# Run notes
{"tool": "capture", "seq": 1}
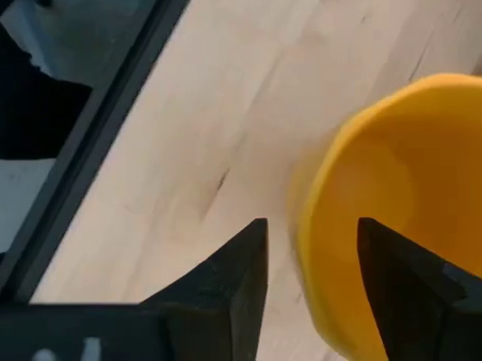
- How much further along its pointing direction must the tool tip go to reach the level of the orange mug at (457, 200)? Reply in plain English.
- The along-axis distance from the fingertips to the orange mug at (457, 200) works out to 1.2 inches.
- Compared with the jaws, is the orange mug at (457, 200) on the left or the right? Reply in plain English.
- With the gripper as reference, the orange mug at (457, 200) sits to the right.
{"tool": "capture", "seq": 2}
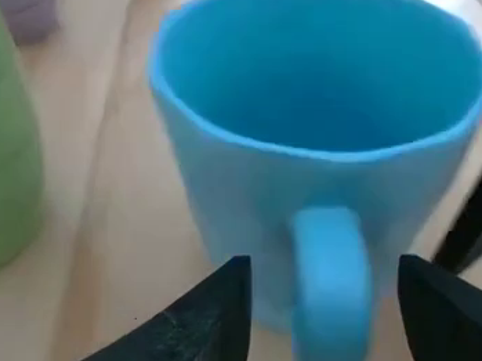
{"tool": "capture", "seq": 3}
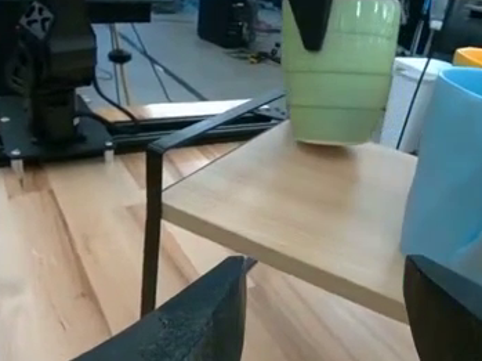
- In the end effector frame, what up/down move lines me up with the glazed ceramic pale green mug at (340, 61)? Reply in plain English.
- Aligning the fingers with the glazed ceramic pale green mug at (340, 61), as seen in the wrist camera, takes a vertical move of 1.3 inches up.
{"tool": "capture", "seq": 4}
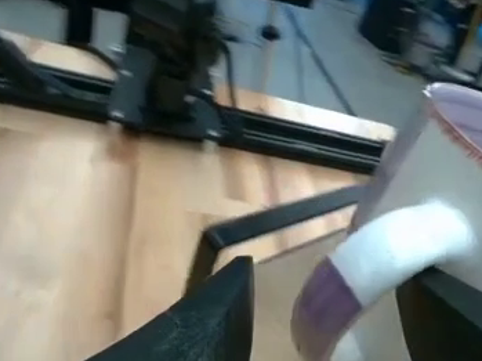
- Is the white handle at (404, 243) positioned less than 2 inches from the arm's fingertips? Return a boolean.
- true
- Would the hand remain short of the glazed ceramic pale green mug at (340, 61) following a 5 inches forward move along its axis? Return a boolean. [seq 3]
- true
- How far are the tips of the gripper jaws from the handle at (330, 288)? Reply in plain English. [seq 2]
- The straight-line distance between the gripper tips and the handle at (330, 288) is 0.9 inches.
